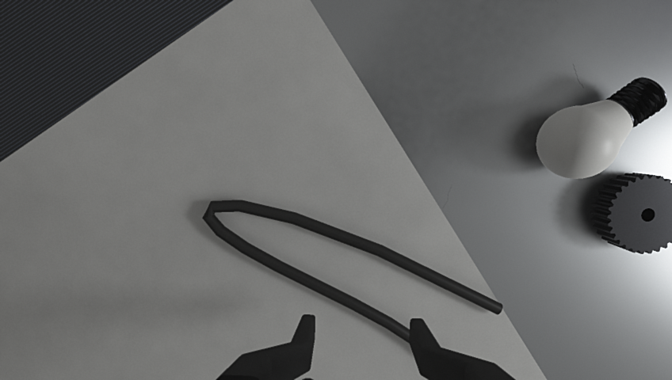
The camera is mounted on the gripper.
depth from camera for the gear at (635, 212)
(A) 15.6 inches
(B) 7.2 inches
B
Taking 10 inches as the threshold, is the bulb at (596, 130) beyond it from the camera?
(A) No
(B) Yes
A
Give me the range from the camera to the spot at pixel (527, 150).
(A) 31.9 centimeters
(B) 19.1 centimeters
B
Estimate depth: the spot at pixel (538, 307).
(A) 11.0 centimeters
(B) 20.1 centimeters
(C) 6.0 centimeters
B
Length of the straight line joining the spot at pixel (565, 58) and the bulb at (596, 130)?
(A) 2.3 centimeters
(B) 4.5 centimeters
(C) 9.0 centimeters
B
